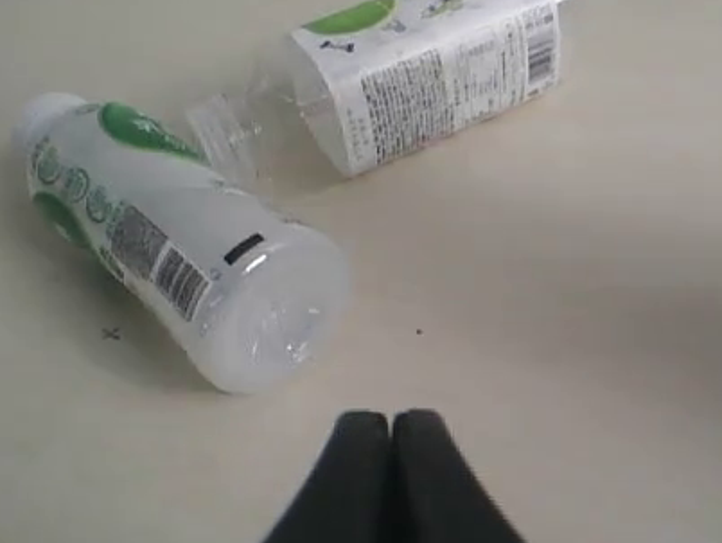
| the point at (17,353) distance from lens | 0.370 meters |
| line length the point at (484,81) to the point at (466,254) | 0.084 meters |
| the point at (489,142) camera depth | 0.417 meters |
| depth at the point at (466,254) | 0.369 meters |
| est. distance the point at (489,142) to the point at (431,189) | 0.041 meters |
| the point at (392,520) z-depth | 0.102 meters |
